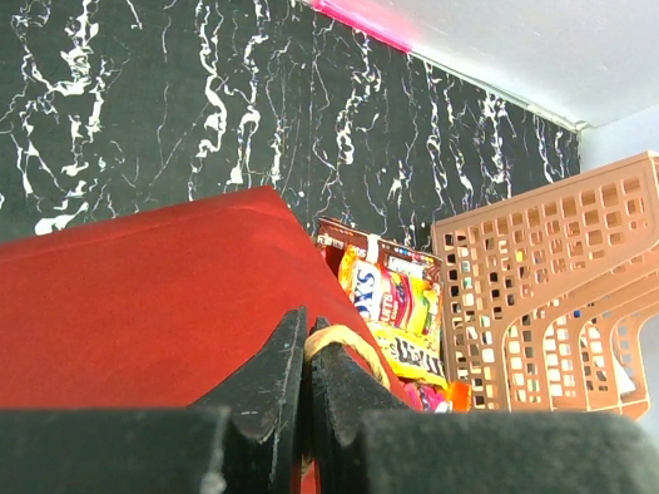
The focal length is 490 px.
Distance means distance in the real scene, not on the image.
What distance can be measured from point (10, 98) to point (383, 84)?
1.455 ft

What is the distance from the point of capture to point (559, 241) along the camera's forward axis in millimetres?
519

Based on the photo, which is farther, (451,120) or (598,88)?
(598,88)

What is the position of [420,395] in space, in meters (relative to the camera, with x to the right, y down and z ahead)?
(0.085, 0.139, 0.459)

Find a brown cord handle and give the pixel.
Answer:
(350, 341)

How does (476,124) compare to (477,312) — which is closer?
(477,312)

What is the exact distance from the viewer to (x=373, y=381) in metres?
0.091

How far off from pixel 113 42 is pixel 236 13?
0.152m

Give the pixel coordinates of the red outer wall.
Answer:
(109,306)

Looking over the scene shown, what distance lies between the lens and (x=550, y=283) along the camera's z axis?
1.700 ft

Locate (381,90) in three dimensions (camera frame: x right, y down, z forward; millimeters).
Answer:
(70, -209, 667)

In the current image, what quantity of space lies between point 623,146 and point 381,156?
568 millimetres

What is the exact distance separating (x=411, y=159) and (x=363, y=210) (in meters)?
0.120

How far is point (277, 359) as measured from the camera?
102 mm

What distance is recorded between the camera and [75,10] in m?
0.454

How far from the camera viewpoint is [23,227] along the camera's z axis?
1.285 feet

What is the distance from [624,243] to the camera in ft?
1.516

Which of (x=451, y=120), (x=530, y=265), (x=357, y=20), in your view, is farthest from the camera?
(x=451, y=120)

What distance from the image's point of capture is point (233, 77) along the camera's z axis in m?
0.539
